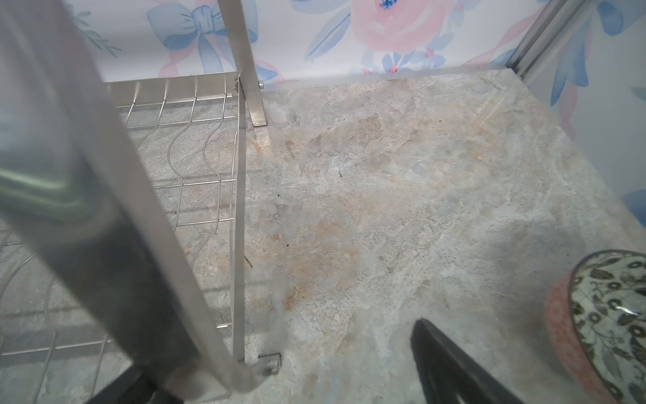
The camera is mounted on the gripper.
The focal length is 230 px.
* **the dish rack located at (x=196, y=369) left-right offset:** left by 3.0 cm
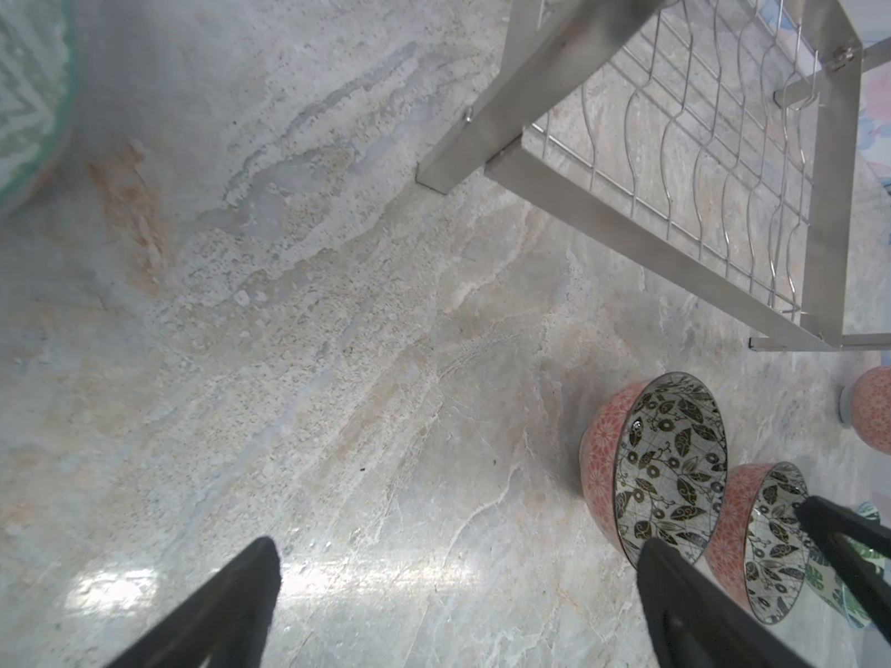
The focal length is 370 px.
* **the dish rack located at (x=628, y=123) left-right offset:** right by 13.7 cm
